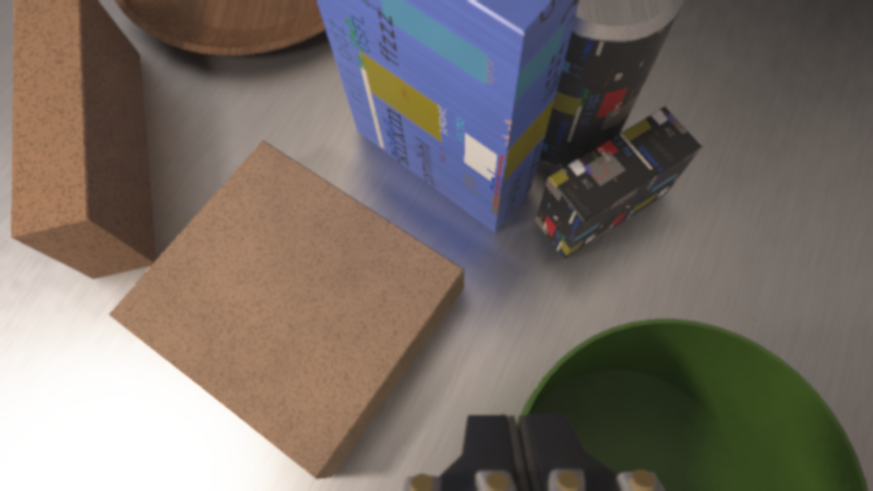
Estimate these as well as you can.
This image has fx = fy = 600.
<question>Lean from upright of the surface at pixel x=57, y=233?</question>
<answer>1°</answer>
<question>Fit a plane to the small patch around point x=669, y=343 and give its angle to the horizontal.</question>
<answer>87°</answer>
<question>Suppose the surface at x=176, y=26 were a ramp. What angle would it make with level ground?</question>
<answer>23°</answer>
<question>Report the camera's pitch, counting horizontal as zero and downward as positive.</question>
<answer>70°</answer>
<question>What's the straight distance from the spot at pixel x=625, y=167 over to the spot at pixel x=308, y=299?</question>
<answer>6.8 inches</answer>
